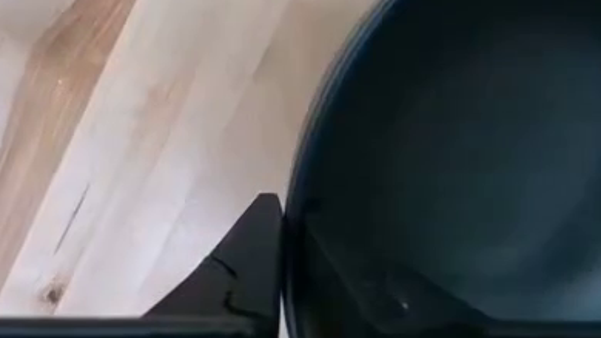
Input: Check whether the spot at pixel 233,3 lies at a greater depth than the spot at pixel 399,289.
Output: Yes
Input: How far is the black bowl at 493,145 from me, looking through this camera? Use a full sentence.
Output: The black bowl at 493,145 lies at roughly 0.156 m from the camera.
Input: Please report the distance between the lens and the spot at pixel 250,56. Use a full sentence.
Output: The z-distance from the camera to the spot at pixel 250,56 is 0.160 m.
